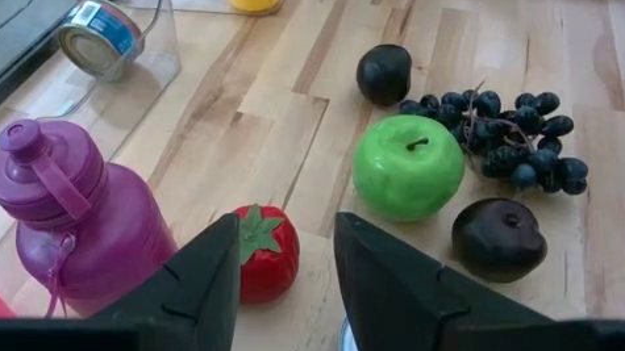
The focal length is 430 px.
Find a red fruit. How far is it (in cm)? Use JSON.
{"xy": [267, 251], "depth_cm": 27.3}
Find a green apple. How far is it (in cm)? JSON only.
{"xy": [409, 163], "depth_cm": 29.6}
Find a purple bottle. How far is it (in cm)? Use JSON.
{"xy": [76, 216], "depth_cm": 17.6}
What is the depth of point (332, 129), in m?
0.413
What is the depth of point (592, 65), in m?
0.434
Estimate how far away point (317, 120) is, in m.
0.423
